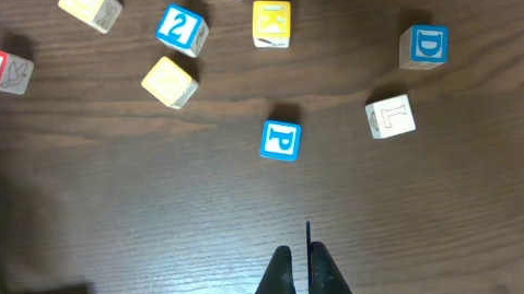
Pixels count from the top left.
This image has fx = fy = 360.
(1) If a push sent the block at column 88, row 0 sliding toward the yellow-faced cube at column 269, row 31, which direction would it head from the camera's viewpoint, left or right?
Solution: right
(2) Which way should the gripper drift, left or right, to steer clear of the block at column 88, row 0?
Solution: right
